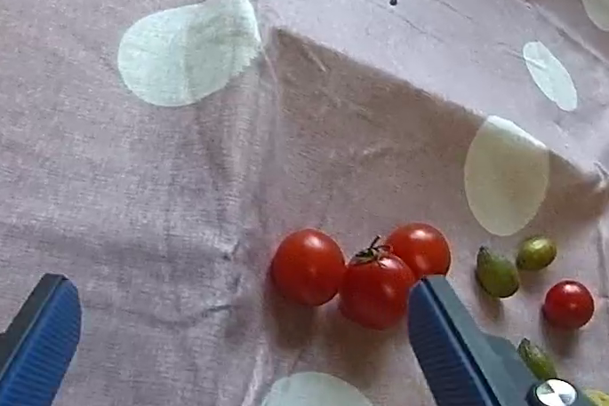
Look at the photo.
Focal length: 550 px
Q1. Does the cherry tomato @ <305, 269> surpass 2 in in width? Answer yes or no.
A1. no

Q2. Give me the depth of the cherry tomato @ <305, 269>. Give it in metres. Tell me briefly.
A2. The cherry tomato @ <305, 269> appears at a camera distance of 0.191 m.

